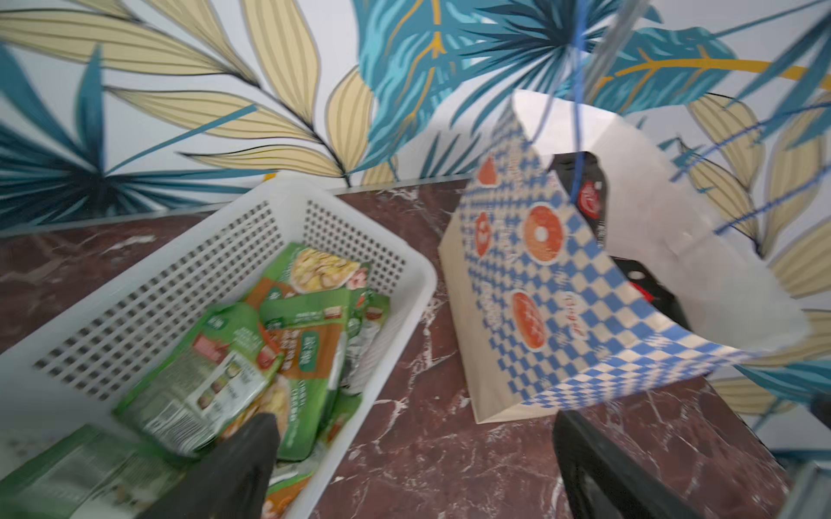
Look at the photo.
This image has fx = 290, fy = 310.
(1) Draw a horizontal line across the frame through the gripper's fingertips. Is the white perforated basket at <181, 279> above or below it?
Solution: In the frame, the white perforated basket at <181, 279> is above the gripper's fingertips.
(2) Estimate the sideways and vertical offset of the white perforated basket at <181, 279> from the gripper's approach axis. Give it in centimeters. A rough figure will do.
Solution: Move 26 cm left and 8 cm down.
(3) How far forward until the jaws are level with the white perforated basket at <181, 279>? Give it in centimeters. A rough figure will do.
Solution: 22 cm along the approach axis.
